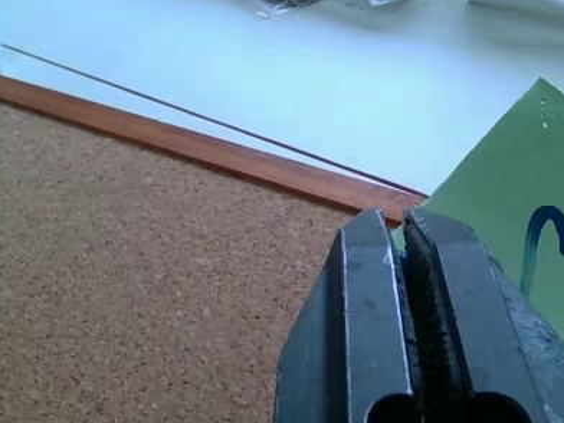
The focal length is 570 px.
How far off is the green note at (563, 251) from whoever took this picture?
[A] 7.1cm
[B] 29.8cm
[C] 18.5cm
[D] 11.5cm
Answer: [D] 11.5cm
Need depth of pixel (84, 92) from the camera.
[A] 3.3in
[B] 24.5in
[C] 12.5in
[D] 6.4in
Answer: [C] 12.5in
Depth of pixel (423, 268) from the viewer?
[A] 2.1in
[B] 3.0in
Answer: [B] 3.0in
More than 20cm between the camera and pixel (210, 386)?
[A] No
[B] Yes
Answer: [A] No
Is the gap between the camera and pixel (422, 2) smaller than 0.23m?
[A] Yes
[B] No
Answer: [B] No
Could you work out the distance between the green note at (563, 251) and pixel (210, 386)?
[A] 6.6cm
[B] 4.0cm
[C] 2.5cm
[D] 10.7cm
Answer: [D] 10.7cm
